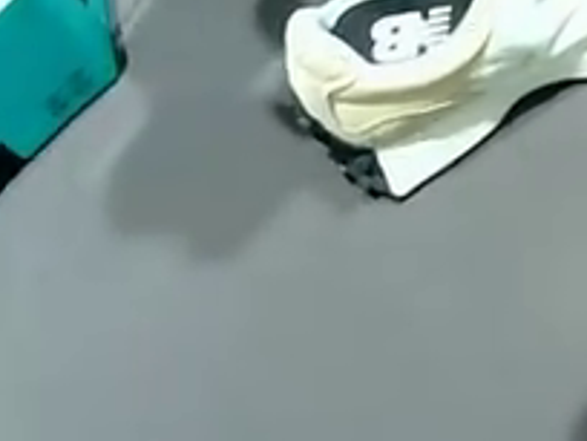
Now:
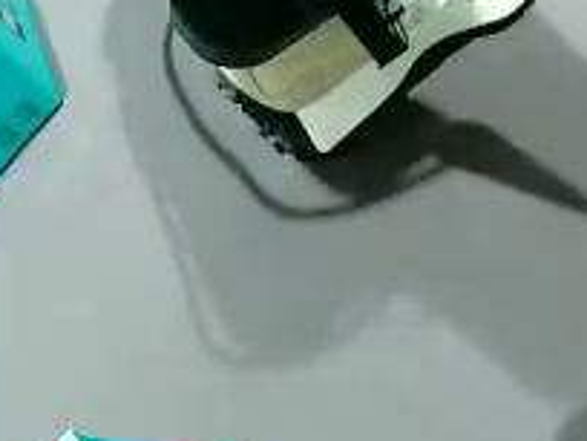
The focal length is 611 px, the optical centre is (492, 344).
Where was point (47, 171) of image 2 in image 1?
[95, 147]
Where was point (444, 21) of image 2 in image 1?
[548, 69]
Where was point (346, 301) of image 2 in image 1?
[403, 363]
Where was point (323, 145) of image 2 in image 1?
[399, 189]
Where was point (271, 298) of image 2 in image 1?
[322, 343]
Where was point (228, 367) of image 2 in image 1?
[268, 409]
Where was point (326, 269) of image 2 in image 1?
[385, 323]
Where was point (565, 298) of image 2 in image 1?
out of view
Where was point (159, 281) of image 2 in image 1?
[203, 298]
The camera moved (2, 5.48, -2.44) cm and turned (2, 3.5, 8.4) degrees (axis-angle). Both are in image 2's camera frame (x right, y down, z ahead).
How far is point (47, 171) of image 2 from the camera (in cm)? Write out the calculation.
Match in image 1: (95, 147)
Lens distortion: too large to triangulate
Depth by eye ≈ 41.5 cm
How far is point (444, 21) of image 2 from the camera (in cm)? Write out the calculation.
Match in image 1: (548, 69)
Lens distortion: too large to triangulate
Depth by eye ≈ 35.4 cm
